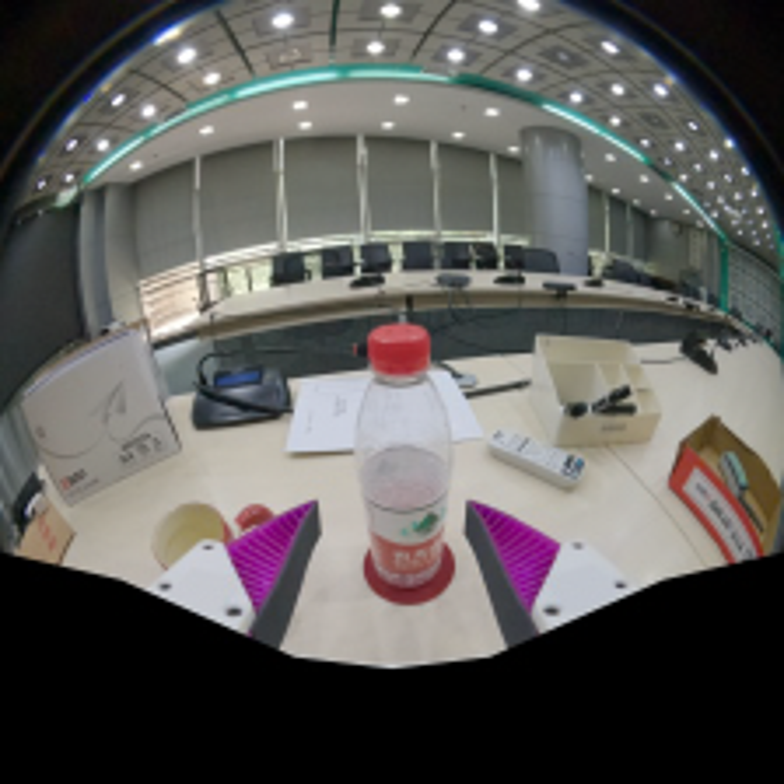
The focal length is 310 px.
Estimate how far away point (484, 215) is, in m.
5.058
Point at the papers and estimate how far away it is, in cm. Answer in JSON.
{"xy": [323, 411], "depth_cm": 50.2}
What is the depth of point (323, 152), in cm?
372.6
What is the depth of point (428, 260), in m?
4.650
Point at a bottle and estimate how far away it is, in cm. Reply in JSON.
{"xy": [404, 460], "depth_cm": 16.7}
